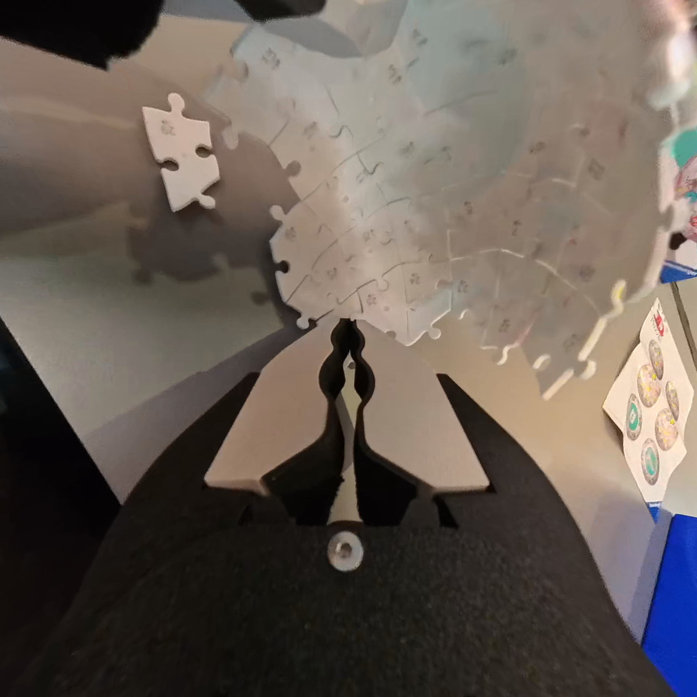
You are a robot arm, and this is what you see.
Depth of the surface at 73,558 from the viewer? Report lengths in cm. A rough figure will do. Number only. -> 9
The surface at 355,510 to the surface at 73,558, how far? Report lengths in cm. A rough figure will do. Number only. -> 10
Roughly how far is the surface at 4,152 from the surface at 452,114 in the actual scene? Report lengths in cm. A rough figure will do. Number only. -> 14
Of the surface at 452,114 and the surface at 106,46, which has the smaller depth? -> surface at 106,46
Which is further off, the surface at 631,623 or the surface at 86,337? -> surface at 631,623
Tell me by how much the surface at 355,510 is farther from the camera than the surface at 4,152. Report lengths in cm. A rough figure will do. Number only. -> 5
